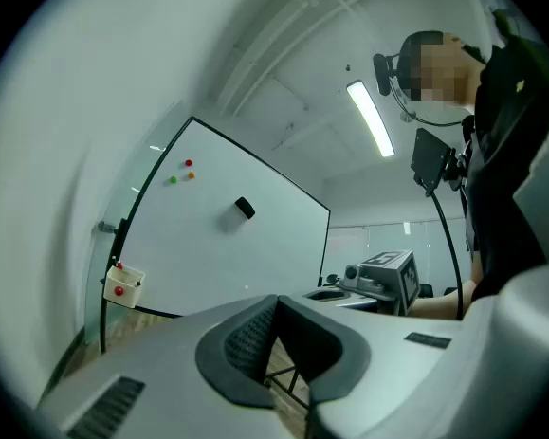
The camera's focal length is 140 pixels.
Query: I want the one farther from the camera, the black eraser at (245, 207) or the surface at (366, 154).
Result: That would be the surface at (366, 154).
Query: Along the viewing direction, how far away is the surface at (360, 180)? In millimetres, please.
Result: Roughly 2980 mm from the viewpoint.
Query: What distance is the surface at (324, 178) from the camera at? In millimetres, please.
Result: 3646 mm, roughly.
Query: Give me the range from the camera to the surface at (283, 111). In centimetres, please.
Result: Somewhere near 212.7 cm.
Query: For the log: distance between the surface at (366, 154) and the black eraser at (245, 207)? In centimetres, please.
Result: Approximately 300.5 cm.
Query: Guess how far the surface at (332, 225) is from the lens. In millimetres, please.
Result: About 3247 mm.
